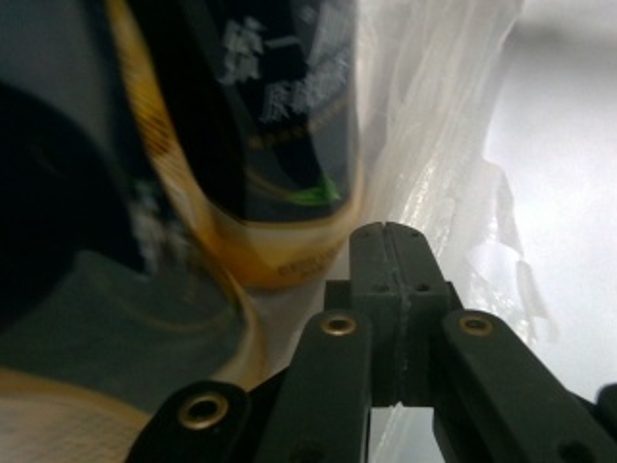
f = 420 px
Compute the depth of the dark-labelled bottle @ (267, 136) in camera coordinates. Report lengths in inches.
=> 3.4in
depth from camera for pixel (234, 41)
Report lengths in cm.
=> 7.0cm
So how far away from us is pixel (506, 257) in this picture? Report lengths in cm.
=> 13.8cm
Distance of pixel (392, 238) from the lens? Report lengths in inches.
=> 3.9in
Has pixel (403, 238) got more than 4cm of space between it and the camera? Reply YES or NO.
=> YES
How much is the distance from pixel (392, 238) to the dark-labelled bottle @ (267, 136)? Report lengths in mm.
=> 38mm
